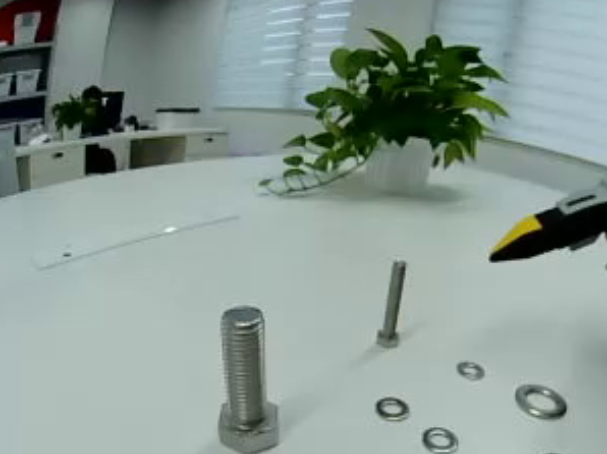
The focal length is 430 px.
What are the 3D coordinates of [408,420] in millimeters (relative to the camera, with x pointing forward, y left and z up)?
(210, -55, -104)

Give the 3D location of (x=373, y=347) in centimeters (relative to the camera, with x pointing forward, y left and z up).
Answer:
(28.8, -4.8, -8.3)

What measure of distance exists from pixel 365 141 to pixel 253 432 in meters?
0.715

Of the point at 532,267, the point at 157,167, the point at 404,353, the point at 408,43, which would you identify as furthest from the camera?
the point at 408,43

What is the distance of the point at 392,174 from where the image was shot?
2.862ft

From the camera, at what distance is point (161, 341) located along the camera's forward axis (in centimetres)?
28.3

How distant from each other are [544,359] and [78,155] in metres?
3.119

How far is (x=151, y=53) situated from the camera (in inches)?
224.26

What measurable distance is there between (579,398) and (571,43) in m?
2.770

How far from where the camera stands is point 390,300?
28.2cm

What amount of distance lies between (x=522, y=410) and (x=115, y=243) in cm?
46.5

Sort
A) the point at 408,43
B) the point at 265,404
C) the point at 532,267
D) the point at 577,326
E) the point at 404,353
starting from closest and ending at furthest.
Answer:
the point at 265,404 → the point at 404,353 → the point at 577,326 → the point at 532,267 → the point at 408,43

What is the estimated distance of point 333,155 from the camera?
83.6 centimetres

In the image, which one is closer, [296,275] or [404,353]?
[404,353]

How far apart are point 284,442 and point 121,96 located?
4.142m

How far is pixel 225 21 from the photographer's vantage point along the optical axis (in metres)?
4.579

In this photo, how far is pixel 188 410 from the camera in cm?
21.4

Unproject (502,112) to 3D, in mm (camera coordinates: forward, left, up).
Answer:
(809, -389, 255)

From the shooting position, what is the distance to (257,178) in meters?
0.985

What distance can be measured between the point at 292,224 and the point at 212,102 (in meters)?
4.499

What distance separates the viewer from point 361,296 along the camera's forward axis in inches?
14.70

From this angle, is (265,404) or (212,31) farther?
(212,31)

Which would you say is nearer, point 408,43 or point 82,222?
point 82,222
